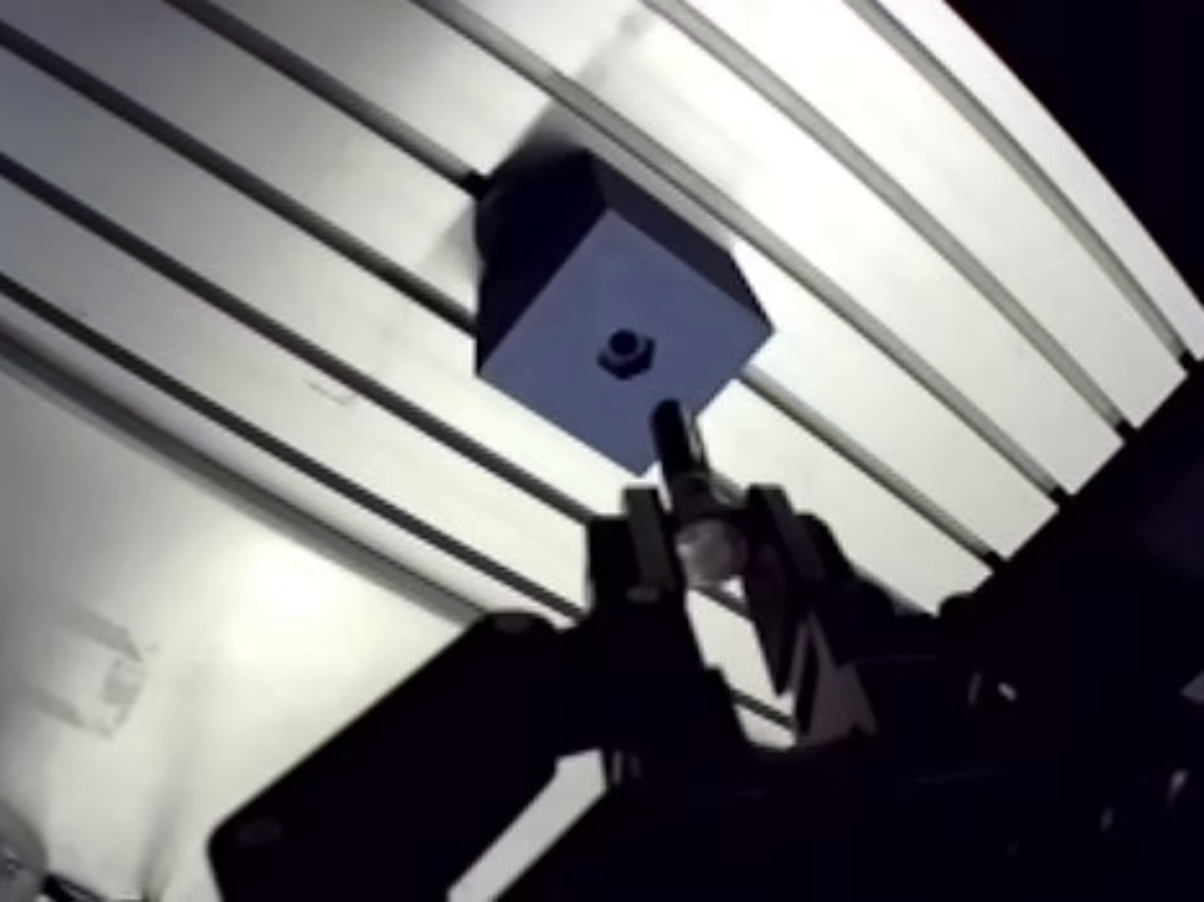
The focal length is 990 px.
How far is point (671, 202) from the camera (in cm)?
37.8
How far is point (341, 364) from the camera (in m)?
0.421
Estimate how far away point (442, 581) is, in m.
0.475
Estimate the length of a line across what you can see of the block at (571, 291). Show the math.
Actual size ≈ 10.9 cm
Edge pixels: (477, 224), (714, 393)
Size in the image = √((714 − 477)² + (393 − 224)²) = 291 px
